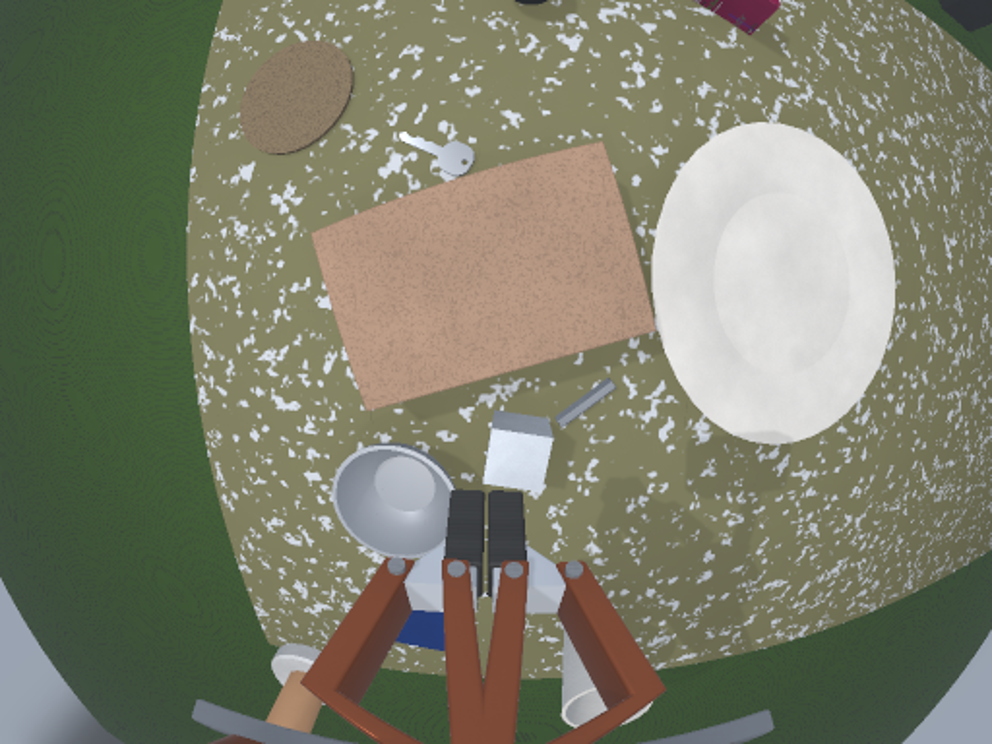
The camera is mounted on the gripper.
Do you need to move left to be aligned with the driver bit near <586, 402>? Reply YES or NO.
NO

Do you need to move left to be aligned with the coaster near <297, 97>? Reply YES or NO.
YES

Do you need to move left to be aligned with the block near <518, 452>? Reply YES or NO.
NO

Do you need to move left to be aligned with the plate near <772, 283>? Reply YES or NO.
NO

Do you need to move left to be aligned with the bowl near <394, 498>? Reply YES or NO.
YES

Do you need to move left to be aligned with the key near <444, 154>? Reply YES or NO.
YES

